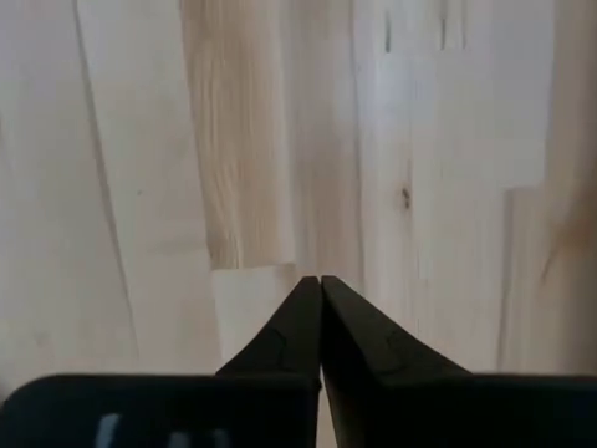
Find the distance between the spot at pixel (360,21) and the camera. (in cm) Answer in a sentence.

Looking through the camera, the spot at pixel (360,21) is about 18.7 centimetres away.

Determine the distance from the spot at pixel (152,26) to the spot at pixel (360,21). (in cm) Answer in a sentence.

The vector from the spot at pixel (152,26) to the spot at pixel (360,21) has a length of 9.4 centimetres.

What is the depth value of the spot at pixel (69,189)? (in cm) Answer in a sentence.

The spot at pixel (69,189) appears at a camera distance of 18.8 centimetres.

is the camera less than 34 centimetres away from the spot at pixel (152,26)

Yes

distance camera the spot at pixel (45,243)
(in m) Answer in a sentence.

From the viewpoint of this photo, the spot at pixel (45,243) is 0.192 metres away.

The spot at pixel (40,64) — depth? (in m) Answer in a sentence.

The estimated depth of the spot at pixel (40,64) from the camera is 0.174 metres.

